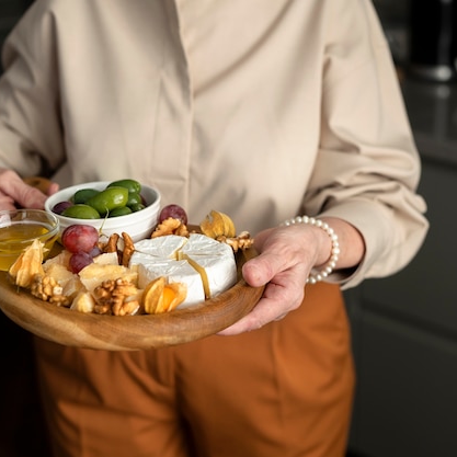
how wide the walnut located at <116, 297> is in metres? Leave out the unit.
0.04
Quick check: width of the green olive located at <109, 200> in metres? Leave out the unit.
0.02
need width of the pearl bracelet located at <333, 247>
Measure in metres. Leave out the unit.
0.06
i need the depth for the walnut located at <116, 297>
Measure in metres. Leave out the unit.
1.22
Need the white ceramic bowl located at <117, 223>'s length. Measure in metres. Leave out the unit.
0.11
